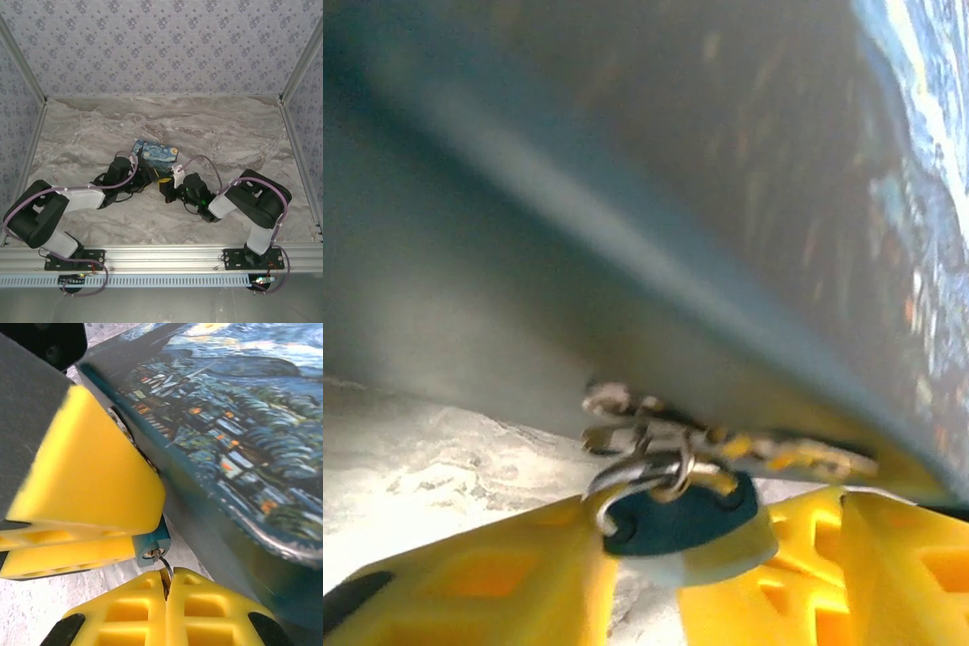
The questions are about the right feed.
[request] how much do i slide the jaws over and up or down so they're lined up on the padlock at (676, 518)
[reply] 8 mm to the left, 9 mm up
